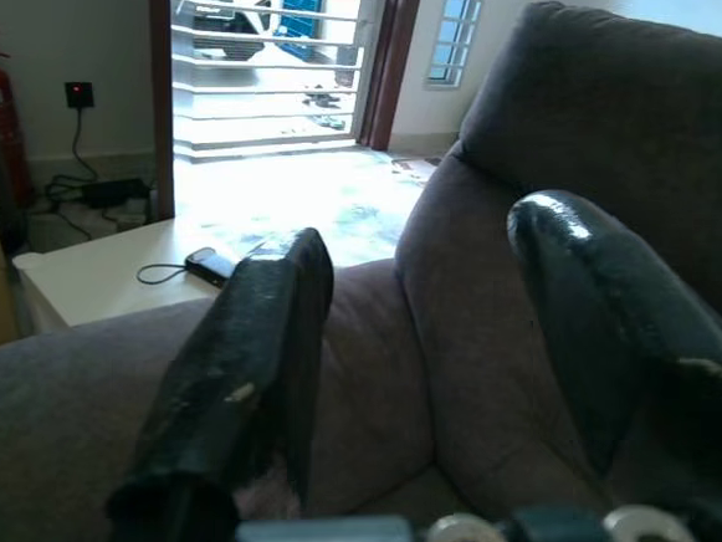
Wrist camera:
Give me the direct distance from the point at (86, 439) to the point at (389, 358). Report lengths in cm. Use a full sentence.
Taking depth into account, the point at (86, 439) and the point at (389, 358) are 33.2 centimetres apart.

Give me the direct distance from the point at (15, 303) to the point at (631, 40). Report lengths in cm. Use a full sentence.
Taking depth into account, the point at (15, 303) and the point at (631, 40) are 119.5 centimetres apart.

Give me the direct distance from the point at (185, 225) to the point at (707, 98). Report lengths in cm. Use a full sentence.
Taking depth into account, the point at (185, 225) and the point at (707, 98) are 106.8 centimetres apart.

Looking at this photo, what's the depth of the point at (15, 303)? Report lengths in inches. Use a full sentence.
The point at (15, 303) sits 41.8 inches from the camera.

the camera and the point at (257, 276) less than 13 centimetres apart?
Yep

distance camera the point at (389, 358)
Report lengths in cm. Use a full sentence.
The range from the camera to the point at (389, 358) is 60.1 centimetres.

